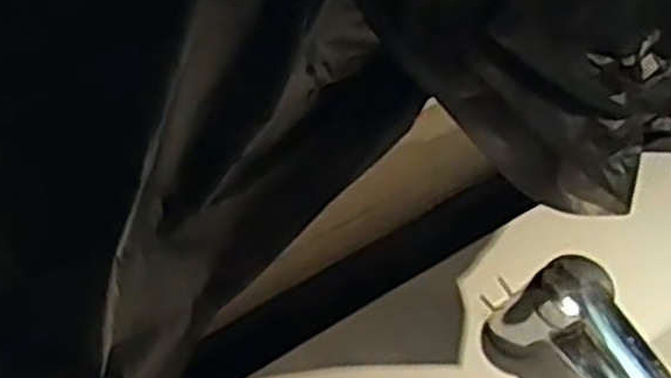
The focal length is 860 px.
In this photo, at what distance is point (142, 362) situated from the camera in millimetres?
454

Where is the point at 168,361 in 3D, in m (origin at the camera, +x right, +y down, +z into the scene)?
(-0.093, 0.095, 0.476)

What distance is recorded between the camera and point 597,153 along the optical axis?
17.40 inches

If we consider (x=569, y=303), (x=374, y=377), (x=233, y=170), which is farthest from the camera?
(x=374, y=377)

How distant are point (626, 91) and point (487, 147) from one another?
0.108 meters

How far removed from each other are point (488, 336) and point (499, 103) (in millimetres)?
294

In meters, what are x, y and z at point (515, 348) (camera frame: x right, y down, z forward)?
(0.134, 0.119, 0.664)

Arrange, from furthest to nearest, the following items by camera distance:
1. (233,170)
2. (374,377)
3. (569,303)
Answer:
(374,377), (569,303), (233,170)

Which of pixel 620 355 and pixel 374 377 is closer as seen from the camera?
pixel 620 355

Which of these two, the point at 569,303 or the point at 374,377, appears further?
the point at 374,377

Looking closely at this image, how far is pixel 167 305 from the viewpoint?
1.522 feet

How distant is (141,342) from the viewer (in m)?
0.450

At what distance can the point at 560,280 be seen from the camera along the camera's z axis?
0.562 m

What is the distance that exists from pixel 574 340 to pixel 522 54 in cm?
25.0

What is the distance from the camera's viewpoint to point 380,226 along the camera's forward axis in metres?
0.681

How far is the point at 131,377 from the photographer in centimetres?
44.6

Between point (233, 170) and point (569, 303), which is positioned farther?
point (569, 303)

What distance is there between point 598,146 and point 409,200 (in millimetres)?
253

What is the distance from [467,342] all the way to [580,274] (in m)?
0.121

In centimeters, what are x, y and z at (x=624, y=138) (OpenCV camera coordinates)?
(14.6, -2.6, 44.5)

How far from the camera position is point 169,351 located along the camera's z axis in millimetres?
477

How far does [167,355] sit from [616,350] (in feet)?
0.925

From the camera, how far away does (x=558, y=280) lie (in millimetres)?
563
